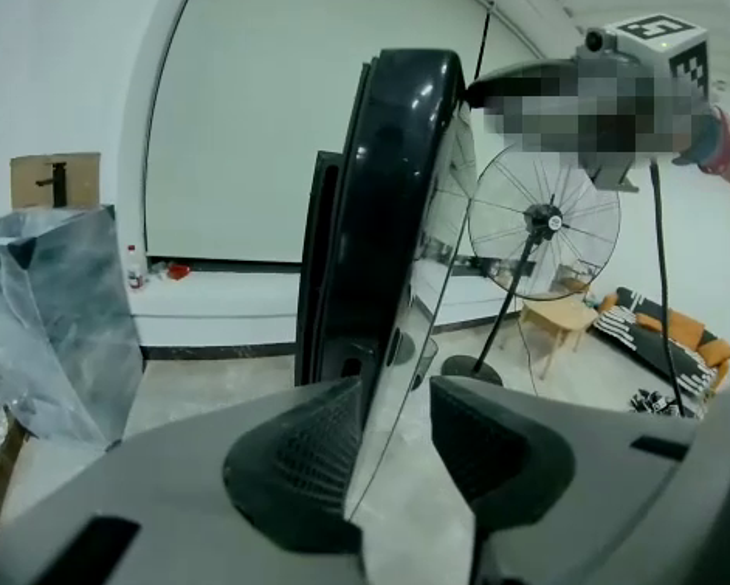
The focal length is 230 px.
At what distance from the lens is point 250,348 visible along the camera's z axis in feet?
4.156

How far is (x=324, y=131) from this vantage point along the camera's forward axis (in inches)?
40.77

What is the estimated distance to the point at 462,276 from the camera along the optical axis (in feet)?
6.703

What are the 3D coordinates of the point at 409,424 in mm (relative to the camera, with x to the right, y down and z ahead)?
(212, 675, 1117)

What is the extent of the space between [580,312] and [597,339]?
3.851 ft

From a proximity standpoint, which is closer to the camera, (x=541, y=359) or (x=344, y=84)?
(x=344, y=84)

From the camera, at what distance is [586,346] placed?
73.49 inches

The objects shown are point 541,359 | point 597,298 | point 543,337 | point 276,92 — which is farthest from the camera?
point 597,298

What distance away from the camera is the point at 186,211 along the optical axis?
992 millimetres

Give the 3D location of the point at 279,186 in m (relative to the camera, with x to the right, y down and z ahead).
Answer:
(-0.447, -0.525, 1.102)

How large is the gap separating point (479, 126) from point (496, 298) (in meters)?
1.429

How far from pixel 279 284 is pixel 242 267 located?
26.2 centimetres

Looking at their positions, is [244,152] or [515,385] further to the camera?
[515,385]

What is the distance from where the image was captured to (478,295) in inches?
71.51

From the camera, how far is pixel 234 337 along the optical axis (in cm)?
120.4

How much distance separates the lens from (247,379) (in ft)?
3.884

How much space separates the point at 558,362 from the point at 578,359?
342 millimetres

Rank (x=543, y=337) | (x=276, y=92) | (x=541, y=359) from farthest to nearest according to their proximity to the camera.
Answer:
1. (x=543, y=337)
2. (x=541, y=359)
3. (x=276, y=92)

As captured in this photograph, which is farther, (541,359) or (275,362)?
(541,359)

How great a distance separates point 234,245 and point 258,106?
27.81 inches

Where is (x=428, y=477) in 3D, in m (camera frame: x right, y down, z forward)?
(0.251, 0.822, 0.887)

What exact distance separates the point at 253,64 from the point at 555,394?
2.687 metres

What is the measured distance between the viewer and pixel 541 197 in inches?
34.06
